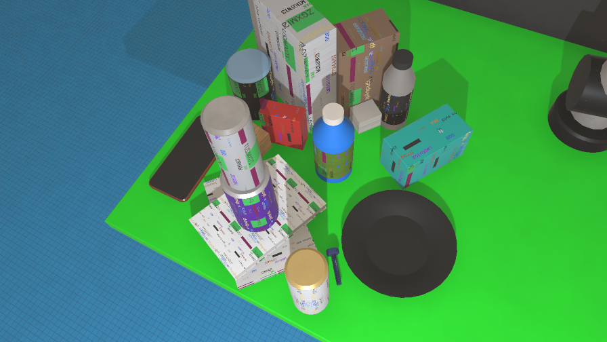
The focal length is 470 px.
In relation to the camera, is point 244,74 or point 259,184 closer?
point 259,184

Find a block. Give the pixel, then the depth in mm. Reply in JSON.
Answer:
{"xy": [365, 116], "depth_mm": 788}

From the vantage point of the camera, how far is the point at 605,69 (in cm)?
66.0

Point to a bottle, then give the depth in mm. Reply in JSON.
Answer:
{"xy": [397, 90], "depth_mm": 718}

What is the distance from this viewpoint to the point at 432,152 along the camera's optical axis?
0.700m

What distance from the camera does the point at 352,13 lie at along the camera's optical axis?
0.955 m

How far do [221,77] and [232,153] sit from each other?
16.24 inches

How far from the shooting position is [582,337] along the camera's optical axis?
628 millimetres

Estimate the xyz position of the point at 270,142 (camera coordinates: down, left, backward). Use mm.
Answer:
(-49, 56, -792)

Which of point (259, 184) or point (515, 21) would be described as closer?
point (259, 184)

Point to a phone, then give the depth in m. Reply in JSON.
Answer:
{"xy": [185, 164], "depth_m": 0.790}

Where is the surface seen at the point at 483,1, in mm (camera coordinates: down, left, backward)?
(-327, -346, -901)

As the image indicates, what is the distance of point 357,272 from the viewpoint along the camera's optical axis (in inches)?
26.44

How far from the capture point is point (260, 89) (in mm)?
763

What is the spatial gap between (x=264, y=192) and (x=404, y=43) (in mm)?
473

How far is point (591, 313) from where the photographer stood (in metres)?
0.643

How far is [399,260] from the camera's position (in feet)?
2.267

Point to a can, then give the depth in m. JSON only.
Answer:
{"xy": [308, 279], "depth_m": 0.553}

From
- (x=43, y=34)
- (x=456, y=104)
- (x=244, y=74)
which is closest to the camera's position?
(x=244, y=74)

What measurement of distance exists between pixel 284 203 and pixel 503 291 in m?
0.342

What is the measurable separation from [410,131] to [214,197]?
1.072 ft
